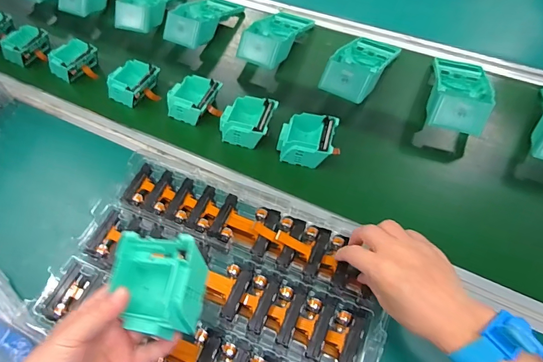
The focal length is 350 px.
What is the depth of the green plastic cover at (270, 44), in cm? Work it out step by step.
Endpoints: (236, 55), (314, 23)
Physical span ≈ 16.3 cm
Span in the image = √((314 - 236)² + (55 - 23)²) = 84 px
Depth = focal length · physical span / span in the image = 350 · 16.3 / 84 = 67.9 cm
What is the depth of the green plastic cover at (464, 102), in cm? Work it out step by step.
Endpoints: (469, 64), (456, 132)
Physical span ≈ 11.5 cm
Span in the image = √((469 - 456)² + (132 - 64)²) = 69 px
Depth = focal length · physical span / span in the image = 350 · 11.5 / 69 = 58.3 cm
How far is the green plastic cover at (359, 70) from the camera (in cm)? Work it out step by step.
Endpoints: (318, 87), (400, 50)
Physical span ≈ 15.9 cm
Span in the image = √((400 - 318)² + (87 - 50)²) = 90 px
Depth = focal length · physical span / span in the image = 350 · 15.9 / 90 = 61.8 cm
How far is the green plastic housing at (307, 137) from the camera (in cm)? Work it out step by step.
Endpoints: (276, 149), (336, 149)
Physical span ≈ 9.2 cm
Span in the image = 336 - 276 = 60 px
Depth = focal length · physical span / span in the image = 350 · 9.2 / 60 = 53.7 cm
